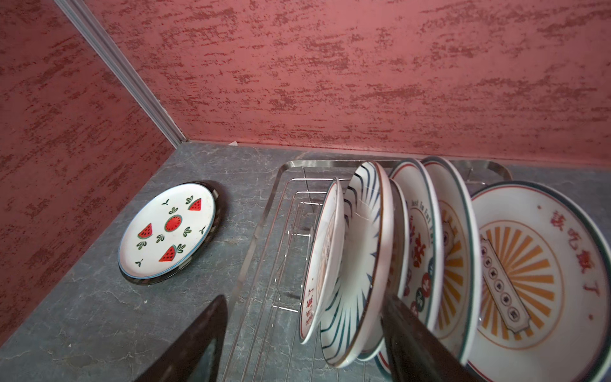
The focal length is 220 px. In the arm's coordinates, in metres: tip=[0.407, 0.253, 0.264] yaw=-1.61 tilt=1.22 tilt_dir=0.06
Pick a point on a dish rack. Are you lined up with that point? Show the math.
Dish rack: at (264, 352)
Going straight down, the gripper lands at: (335, 350)
Error right in the picture ≈ -0.115 m
Error up in the picture ≈ 0.017 m
Picture right, in the arm's axes = (cos(yaw), sin(yaw)) = (cos(-1.61), sin(-1.61)) = (-0.039, -0.999)
Picture up, in the arm's axes = (-sin(yaw), cos(yaw)) = (0.999, -0.039)
Move = error right · picture right + error up · picture up = -0.115 · (-0.039, -0.999) + 0.017 · (0.999, -0.039) = (0.021, 0.114) m
Target = tip + move = (0.407, 0.253) + (0.021, 0.114) = (0.428, 0.367) m
Distance to move = √(0.021² + 0.114²) = 0.116 m
Lined up (within 0.02 m)? 0.116 ≥ 0.02, so no
